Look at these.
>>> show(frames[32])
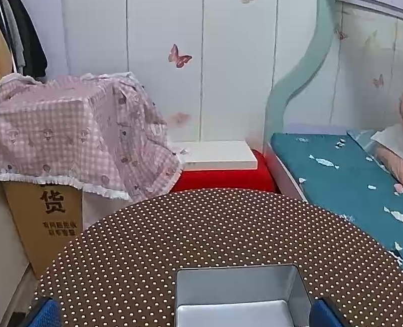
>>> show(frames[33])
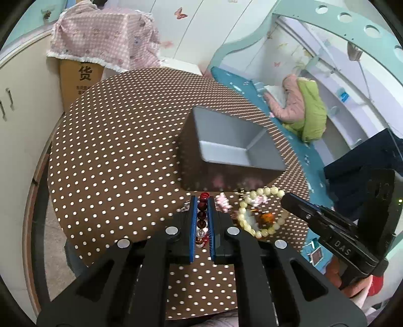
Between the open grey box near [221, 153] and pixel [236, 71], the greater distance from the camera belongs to pixel [236, 71].
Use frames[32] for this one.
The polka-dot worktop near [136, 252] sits 45.9 centimeters from the camera.
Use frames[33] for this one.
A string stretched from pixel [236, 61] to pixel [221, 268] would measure 179.6 centimeters.
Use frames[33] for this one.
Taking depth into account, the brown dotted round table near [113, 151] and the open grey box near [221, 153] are 17.7 centimeters apart.
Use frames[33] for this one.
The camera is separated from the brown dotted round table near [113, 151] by 19.0 centimeters.
